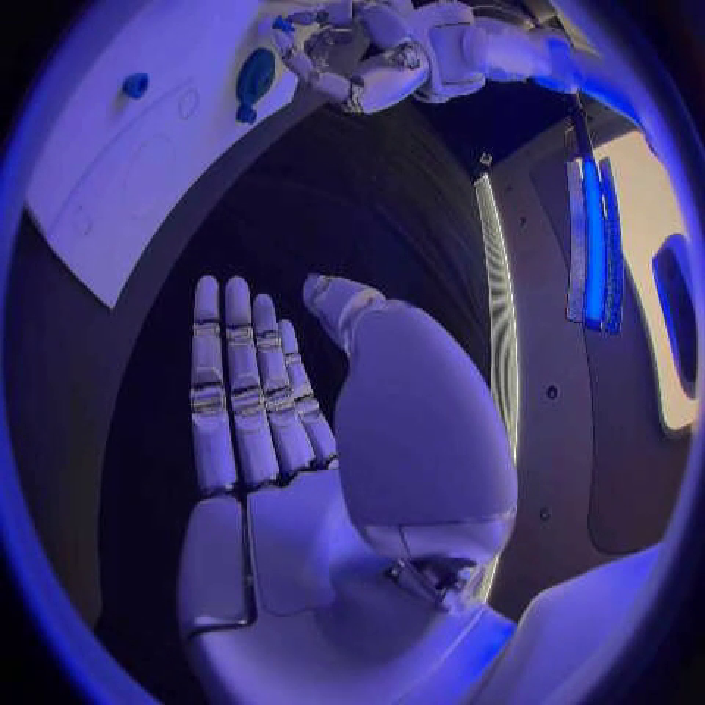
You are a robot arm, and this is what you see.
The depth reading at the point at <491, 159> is 1.87 m.
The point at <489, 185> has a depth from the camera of 1.98 m.
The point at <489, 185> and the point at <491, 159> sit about 0.37 m from each other.
